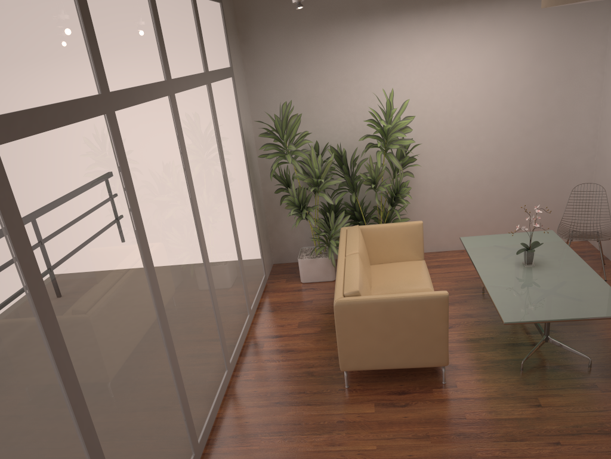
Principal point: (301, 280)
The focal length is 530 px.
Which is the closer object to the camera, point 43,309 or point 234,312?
point 43,309

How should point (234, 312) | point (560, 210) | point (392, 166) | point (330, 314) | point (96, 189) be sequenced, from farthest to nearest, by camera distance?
1. point (560, 210)
2. point (392, 166)
3. point (330, 314)
4. point (234, 312)
5. point (96, 189)

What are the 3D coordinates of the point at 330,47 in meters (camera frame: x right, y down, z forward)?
(0.32, -2.61, 5.89)

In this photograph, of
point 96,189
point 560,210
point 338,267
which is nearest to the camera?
point 96,189

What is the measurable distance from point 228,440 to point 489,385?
6.79 feet

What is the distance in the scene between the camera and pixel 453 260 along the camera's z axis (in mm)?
6453

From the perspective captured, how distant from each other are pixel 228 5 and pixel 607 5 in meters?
3.95

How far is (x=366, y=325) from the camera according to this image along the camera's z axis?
4068 mm

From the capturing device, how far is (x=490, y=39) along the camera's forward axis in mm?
5710

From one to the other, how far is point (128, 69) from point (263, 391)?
2.64m

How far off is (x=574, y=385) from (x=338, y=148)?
3485 mm

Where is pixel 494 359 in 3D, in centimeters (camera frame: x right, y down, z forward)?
(163, 66, 445)

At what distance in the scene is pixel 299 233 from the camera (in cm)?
684

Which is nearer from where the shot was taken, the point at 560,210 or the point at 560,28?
the point at 560,28

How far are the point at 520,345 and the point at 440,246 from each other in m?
2.36

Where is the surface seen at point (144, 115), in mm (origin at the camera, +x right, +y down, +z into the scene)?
(-960, -1008, 3209)

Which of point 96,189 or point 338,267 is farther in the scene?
point 338,267

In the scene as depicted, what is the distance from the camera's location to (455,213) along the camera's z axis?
21.4 ft

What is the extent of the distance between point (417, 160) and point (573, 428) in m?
3.68

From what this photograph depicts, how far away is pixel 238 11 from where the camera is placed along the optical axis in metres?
5.83

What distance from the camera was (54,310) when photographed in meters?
2.18

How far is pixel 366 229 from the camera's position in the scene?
18.1 ft

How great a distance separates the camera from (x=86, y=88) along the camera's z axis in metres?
2.56
